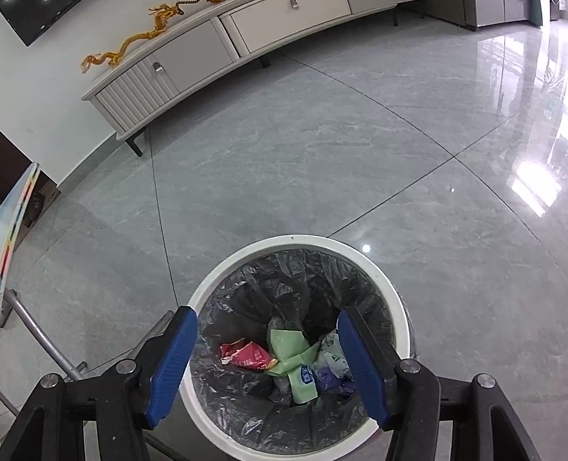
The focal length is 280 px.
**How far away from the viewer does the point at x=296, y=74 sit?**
about 1061 millimeters

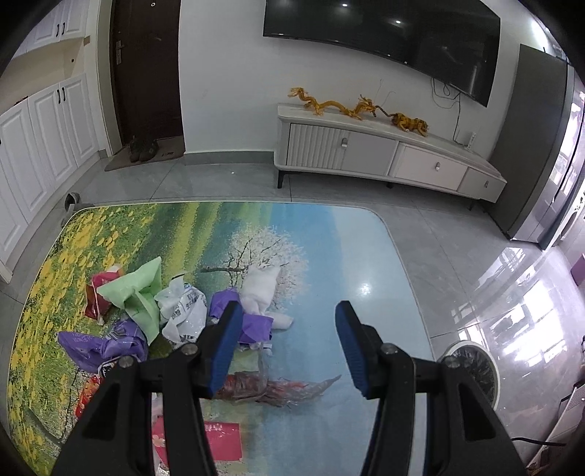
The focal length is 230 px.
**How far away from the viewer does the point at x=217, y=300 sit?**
about 191 millimeters

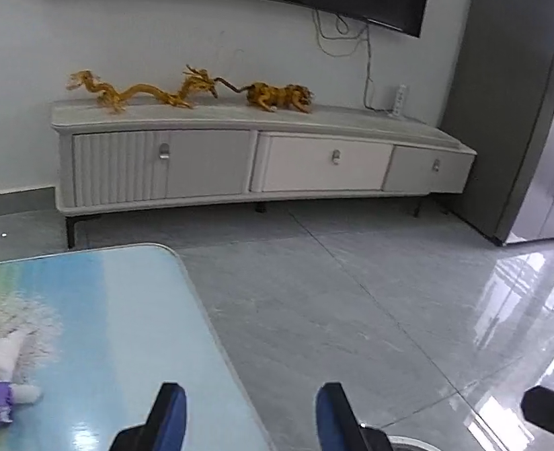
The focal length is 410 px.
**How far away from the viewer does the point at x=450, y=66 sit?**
about 1935 millimeters

